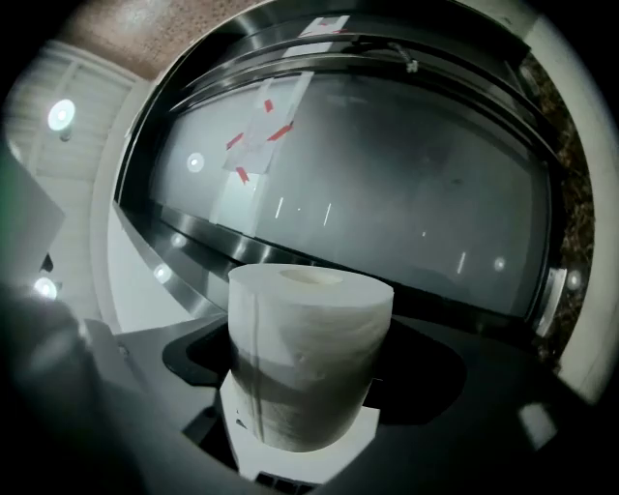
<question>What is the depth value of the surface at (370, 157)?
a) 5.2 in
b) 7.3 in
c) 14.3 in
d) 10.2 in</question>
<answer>c)</answer>
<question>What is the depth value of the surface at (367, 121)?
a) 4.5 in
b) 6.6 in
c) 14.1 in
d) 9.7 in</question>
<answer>c)</answer>
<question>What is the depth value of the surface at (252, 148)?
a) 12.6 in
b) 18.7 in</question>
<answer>b)</answer>
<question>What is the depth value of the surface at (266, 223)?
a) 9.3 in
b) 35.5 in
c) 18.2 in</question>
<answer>c)</answer>
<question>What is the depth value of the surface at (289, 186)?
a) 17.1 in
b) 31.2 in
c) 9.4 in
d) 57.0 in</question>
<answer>a)</answer>
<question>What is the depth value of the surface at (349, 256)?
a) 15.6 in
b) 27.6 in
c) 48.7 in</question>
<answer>a)</answer>
